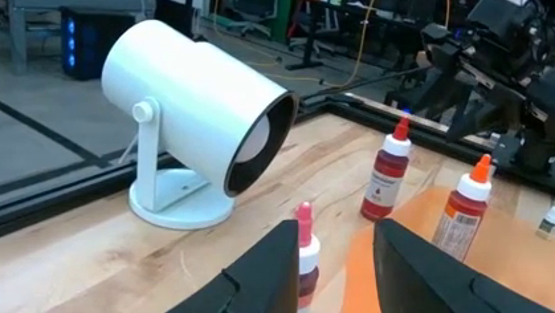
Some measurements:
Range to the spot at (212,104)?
~347 millimetres
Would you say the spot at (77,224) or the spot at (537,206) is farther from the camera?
the spot at (537,206)
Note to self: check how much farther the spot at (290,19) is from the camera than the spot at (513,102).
~4136 millimetres
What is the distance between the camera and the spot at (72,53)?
~3373 millimetres
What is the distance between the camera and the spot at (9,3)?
~3134 millimetres
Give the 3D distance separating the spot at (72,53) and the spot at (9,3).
~496 millimetres
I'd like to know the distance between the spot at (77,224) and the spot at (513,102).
~434 millimetres
